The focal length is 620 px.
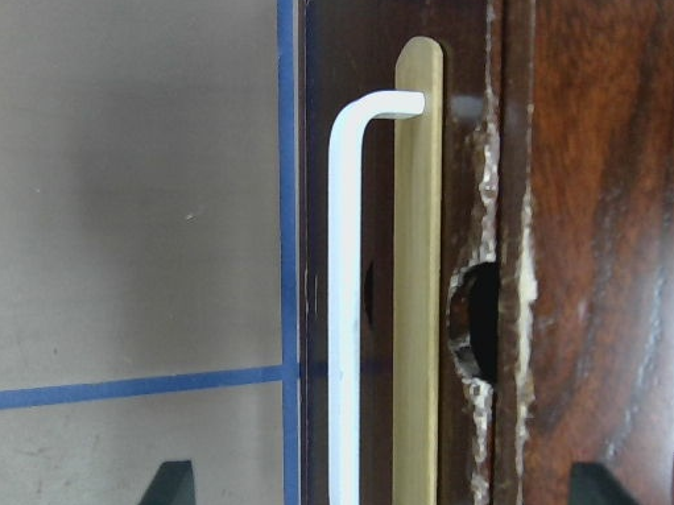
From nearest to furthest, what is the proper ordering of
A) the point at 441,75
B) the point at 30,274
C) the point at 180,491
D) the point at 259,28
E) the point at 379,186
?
1. the point at 180,491
2. the point at 441,75
3. the point at 379,186
4. the point at 30,274
5. the point at 259,28

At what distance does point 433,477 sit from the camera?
0.715 ft

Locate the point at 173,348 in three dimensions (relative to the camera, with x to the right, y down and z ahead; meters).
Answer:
(-0.097, 0.057, 0.362)

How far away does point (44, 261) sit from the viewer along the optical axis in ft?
1.100

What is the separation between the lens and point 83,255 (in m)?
0.342

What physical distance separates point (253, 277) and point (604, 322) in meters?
0.226

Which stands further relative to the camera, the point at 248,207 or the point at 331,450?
the point at 248,207

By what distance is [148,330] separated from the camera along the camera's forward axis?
35.6 cm

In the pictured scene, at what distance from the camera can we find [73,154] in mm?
337

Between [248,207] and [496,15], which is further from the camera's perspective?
[248,207]

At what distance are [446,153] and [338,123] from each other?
3.9cm

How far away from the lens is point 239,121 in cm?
36.6

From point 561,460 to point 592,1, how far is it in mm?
139

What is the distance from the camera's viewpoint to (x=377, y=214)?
254 mm

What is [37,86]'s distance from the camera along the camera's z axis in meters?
0.329

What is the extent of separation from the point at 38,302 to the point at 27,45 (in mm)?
137

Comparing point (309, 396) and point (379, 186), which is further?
point (309, 396)

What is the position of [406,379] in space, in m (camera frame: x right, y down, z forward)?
(0.026, 0.048, 0.232)

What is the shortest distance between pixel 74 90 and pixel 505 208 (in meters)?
0.254

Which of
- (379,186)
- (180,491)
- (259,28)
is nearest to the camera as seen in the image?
(180,491)

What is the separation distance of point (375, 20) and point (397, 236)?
99 mm

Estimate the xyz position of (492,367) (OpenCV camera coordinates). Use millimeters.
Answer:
(50, 37, 200)

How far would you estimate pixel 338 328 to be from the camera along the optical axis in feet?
0.707
